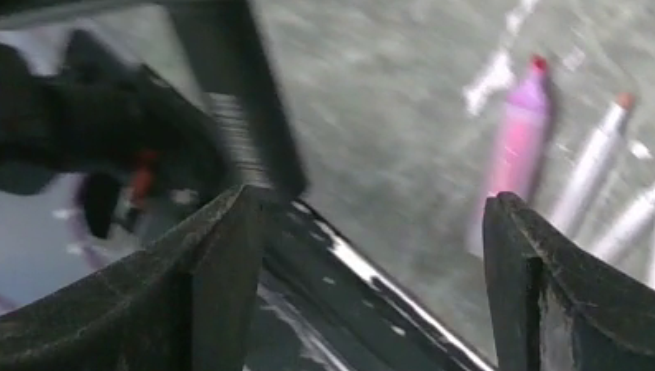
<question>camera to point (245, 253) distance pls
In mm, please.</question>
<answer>132 mm</answer>
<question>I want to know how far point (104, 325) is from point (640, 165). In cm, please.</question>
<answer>28.4 cm</answer>
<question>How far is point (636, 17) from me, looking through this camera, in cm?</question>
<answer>30.6 cm</answer>
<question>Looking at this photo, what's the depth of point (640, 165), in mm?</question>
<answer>311 mm</answer>
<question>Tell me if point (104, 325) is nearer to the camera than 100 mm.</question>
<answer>Yes</answer>
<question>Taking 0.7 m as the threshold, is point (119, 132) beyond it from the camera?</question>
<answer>No</answer>
